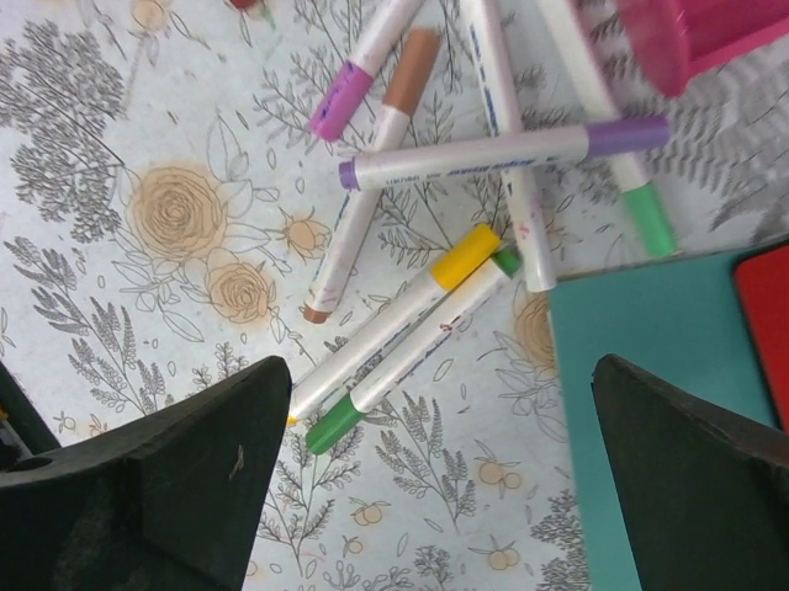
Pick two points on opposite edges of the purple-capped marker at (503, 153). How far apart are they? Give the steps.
True size ≈ 12.1 cm
Edges: (340, 175), (670, 132)
Size in the image = √((670 − 340)² + (175 − 132)²) = 333 px
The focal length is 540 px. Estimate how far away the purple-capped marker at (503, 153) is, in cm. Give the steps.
Depth = focal length × true size ÷ size in the image = 540 × 12.1 ÷ 333 = 19.6 cm
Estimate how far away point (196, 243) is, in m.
0.226
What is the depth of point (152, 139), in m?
0.216
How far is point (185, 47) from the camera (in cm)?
20.8
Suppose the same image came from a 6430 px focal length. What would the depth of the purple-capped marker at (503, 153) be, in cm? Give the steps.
Depth = focal length × true size ÷ size in the image = 6430 × 12.1 ÷ 333 = 233.6 cm
